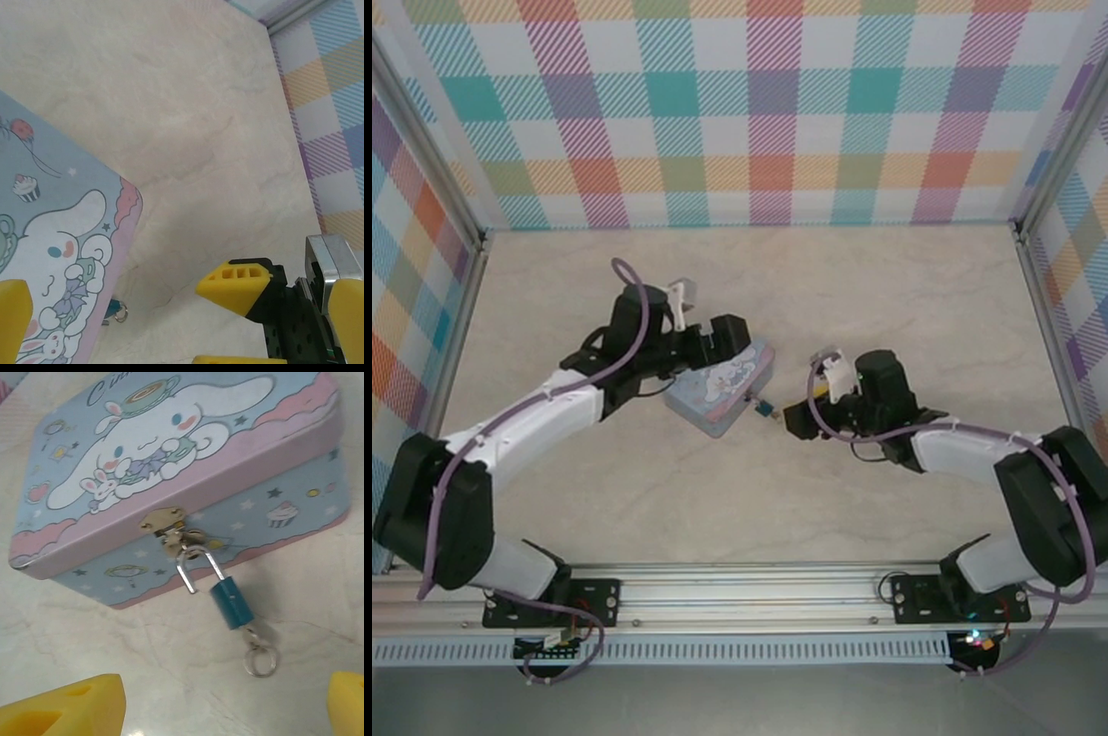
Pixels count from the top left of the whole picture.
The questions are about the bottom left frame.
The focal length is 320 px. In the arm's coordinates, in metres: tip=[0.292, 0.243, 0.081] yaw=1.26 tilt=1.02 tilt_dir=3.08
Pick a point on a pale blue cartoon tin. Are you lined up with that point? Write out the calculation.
Pale blue cartoon tin: pixel (183, 462)
Where the gripper would land, going straight down: (281, 711)
Gap right in the image: about -0.015 m
Gap up in the image: about 0.093 m
Image right, in the arm's axes = (cos(yaw), sin(yaw)) = (cos(1.26), sin(1.26)) = (0.306, 0.952)
Image up, in the arm's axes = (-sin(yaw), cos(yaw)) = (-0.952, 0.306)
Move = gap right * image right + gap up * image up = -0.015 * (0.306, 0.952) + 0.093 * (-0.952, 0.306) = (-0.093, 0.014) m
Goal = tip + move = (0.292, 0.243) + (-0.093, 0.014) = (0.199, 0.257) m
Length of the move = sqrt((-0.093)^2 + 0.014^2) = 0.094 m
Lined up (within 0.02 m)? 0.094 >= 0.02, so no
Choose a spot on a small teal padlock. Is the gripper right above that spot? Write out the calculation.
Small teal padlock: pixel (230, 603)
Where the gripper would land, going straight down: (281, 711)
Gap right in the image: about -0.016 m
Gap up in the image: about 0.050 m
Image right, in the arm's axes = (cos(yaw), sin(yaw)) = (cos(1.26), sin(1.26)) = (0.306, 0.952)
Image up, in the arm's axes = (-sin(yaw), cos(yaw)) = (-0.952, 0.306)
Move = gap right * image right + gap up * image up = -0.016 * (0.306, 0.952) + 0.050 * (-0.952, 0.306) = (-0.052, 0.000) m
Goal = tip + move = (0.292, 0.243) + (-0.052, 0.000) = (0.240, 0.243) m
Length of the move = sqrt((-0.052)^2 + 0.000^2) = 0.052 m
Lined up (within 0.02 m)? 0.052 >= 0.02, so no
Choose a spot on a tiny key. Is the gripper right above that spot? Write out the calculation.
Tiny key: pixel (254, 636)
Where the gripper would land, going straight down: (281, 711)
Gap right in the image: about -0.011 m
Gap up in the image: about 0.037 m
Image right, in the arm's axes = (cos(yaw), sin(yaw)) = (cos(1.26), sin(1.26)) = (0.306, 0.952)
Image up, in the arm's axes = (-sin(yaw), cos(yaw)) = (-0.952, 0.306)
Move = gap right * image right + gap up * image up = -0.011 * (0.306, 0.952) + 0.037 * (-0.952, 0.306) = (-0.039, 0.001) m
Goal = tip + move = (0.292, 0.243) + (-0.039, 0.001) = (0.253, 0.244) m
Length of the move = sqrt((-0.039)^2 + 0.001^2) = 0.039 m
Lined up (within 0.02 m)? 0.039 >= 0.02, so no
